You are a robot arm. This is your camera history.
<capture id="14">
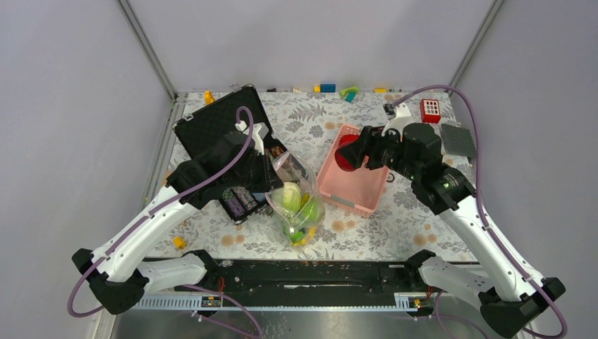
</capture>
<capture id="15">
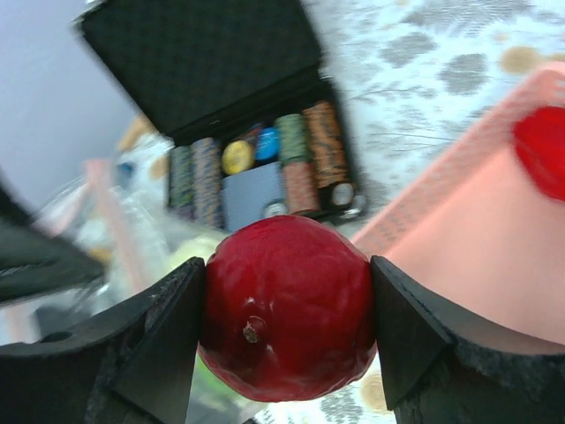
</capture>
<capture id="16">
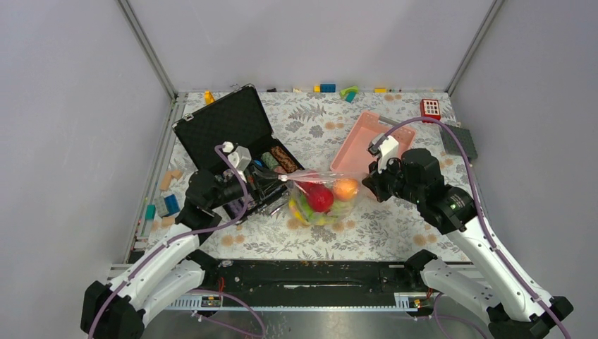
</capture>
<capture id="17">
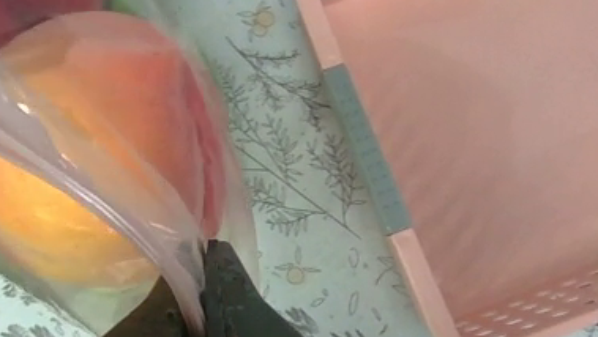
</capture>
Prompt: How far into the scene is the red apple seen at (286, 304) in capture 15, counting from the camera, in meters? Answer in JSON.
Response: {"answer_m": 0.112}

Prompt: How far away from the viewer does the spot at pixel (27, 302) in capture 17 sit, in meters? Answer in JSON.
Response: {"answer_m": 0.366}

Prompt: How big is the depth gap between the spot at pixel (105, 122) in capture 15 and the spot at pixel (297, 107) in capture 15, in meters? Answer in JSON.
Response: {"answer_m": 0.249}

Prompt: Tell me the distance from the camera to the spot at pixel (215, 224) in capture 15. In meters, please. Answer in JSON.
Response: {"answer_m": 0.528}

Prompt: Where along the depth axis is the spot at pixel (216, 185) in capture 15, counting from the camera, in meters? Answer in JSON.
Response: {"answer_m": 0.556}

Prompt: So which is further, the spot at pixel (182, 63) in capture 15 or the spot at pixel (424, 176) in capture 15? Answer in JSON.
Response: {"answer": "spot at pixel (182, 63) in capture 15"}

